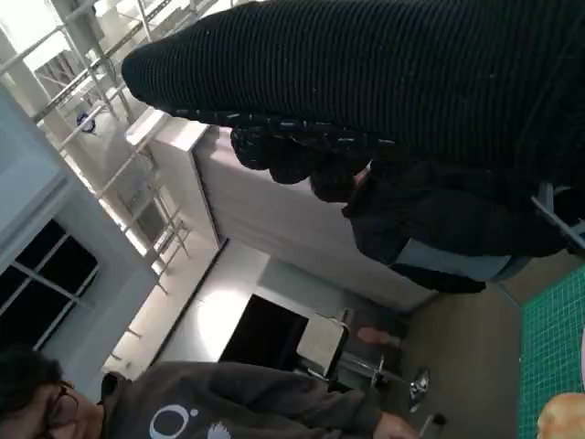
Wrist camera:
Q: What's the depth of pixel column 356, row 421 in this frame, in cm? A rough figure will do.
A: Estimated at 69 centimetres.
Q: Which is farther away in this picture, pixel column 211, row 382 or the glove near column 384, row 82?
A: pixel column 211, row 382
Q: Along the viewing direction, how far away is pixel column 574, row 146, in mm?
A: Approximately 51 millimetres.
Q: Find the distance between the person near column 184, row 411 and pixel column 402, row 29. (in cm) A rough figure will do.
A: The distance is about 73 centimetres.
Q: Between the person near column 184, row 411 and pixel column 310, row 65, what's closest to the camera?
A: Pixel column 310, row 65 is the nearer one.
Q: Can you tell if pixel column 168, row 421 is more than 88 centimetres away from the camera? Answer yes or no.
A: No
